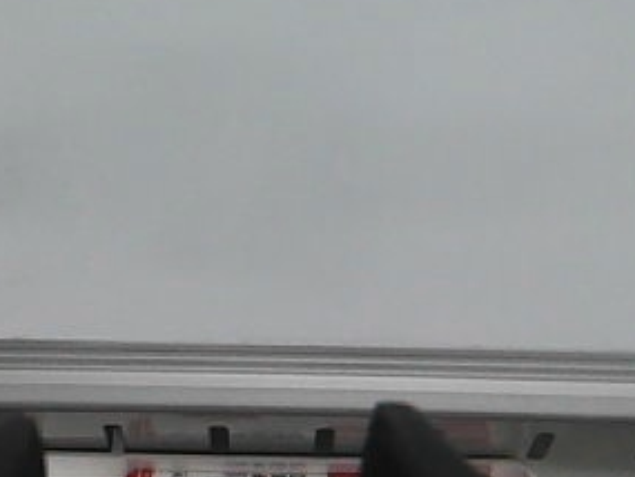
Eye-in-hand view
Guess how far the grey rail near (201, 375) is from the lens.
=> Approximately 11.5 inches
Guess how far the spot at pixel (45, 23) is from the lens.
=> Approximately 9.8 inches
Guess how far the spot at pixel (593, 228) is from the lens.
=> Approximately 11.0 inches
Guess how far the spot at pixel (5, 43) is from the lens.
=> Approximately 9.9 inches
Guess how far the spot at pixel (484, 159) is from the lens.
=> Approximately 10.6 inches
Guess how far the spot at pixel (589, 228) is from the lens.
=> Approximately 11.0 inches
